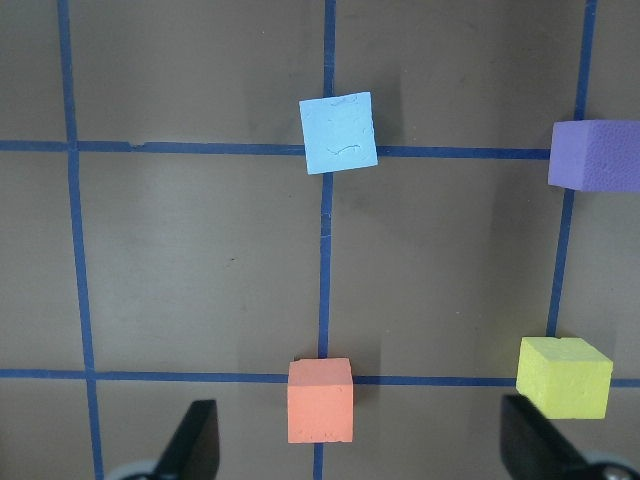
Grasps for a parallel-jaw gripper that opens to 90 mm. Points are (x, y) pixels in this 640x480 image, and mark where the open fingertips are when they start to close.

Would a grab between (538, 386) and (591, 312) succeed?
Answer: No

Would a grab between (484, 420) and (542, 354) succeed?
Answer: No

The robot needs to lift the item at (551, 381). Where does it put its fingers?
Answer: [[523, 393], [602, 349]]

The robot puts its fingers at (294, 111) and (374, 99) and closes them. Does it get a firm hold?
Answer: Yes

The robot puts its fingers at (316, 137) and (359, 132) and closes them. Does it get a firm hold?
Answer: No

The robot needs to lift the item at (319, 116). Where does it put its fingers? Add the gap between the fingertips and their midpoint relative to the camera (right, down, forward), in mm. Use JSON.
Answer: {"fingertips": [[293, 140], [382, 128]], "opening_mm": 79, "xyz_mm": [14, -94, 412]}

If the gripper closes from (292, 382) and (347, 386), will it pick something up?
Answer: No

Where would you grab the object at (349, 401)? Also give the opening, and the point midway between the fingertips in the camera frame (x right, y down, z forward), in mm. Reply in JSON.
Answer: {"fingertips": [[279, 397], [361, 396]], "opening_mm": 82, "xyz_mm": [-2, 155, 459]}

